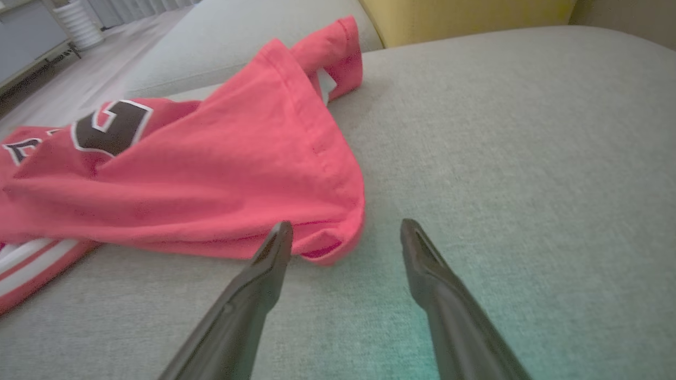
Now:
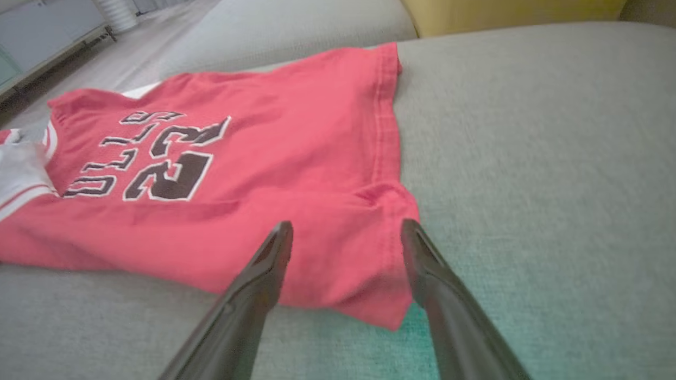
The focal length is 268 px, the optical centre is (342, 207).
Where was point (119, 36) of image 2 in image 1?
[84, 52]
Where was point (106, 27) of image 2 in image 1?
[70, 43]
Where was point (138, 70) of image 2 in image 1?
[105, 87]
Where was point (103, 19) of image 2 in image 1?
[66, 36]
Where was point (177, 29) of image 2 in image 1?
[145, 43]
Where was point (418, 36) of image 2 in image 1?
[383, 45]
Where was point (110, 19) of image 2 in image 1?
[73, 35]
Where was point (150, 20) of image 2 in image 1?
[115, 35]
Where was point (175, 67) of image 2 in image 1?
[139, 84]
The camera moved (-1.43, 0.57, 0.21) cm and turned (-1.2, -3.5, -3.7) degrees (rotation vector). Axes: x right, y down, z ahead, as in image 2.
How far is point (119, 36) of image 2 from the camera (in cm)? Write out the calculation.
Match in image 1: (84, 52)
Lens distortion: too large to triangulate
Depth by eye ≈ 252.0 cm
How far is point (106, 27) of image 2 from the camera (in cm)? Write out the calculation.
Match in image 1: (70, 43)
Lens distortion: too large to triangulate
Depth by eye ≈ 230.8 cm
